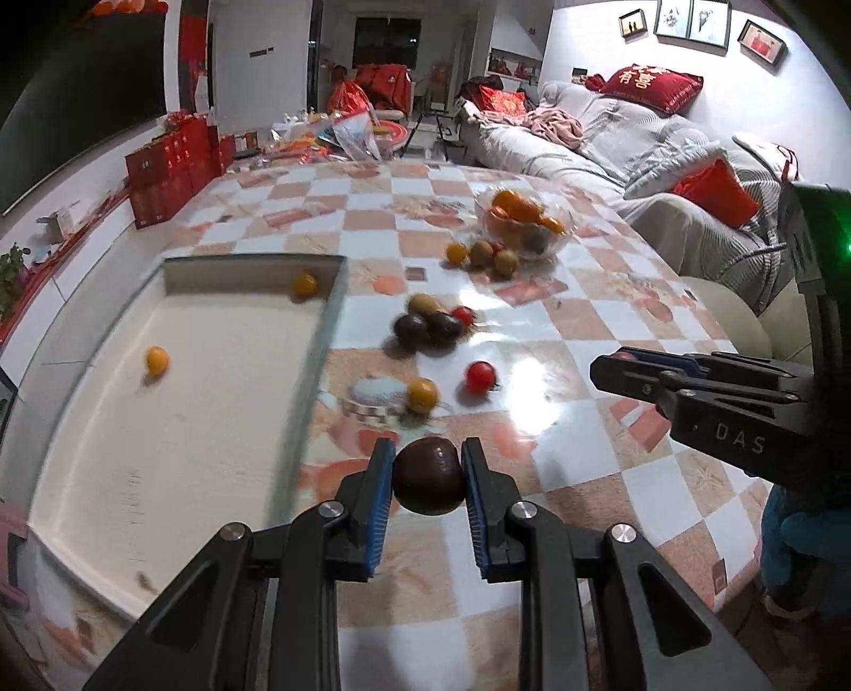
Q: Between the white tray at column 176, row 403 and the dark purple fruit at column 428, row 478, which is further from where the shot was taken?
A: the white tray
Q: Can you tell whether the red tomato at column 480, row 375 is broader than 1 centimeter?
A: yes
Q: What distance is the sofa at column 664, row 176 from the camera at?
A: 75.0 centimeters
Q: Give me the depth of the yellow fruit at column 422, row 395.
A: 20.5 centimeters
